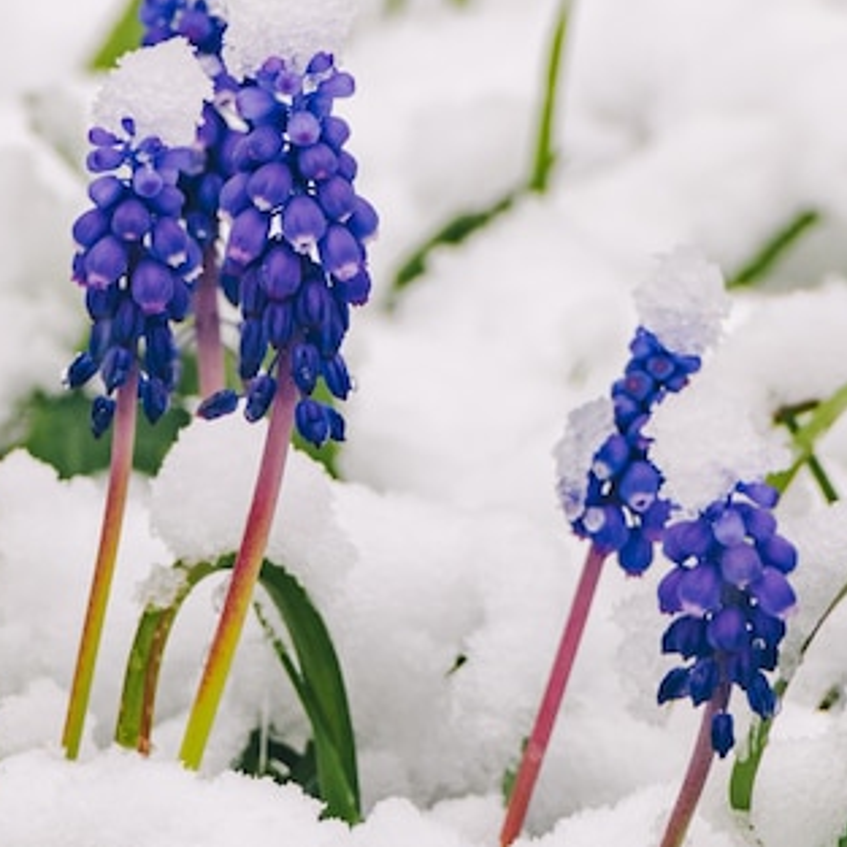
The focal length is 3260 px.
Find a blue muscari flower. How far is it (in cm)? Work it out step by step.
Position in the image: (293, 242)
Edges: (293, 66), (301, 437)
Span in the image = √((301 − 293)² + (437 − 66)²) = 371 px
True span ≈ 4.6 cm
Depth = focal length × true span ÷ span in the image = 3260 × 4.6 ÷ 371 = 40.4 cm
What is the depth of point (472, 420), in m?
0.60
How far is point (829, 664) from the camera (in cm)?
48.4
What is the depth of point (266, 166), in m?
0.40
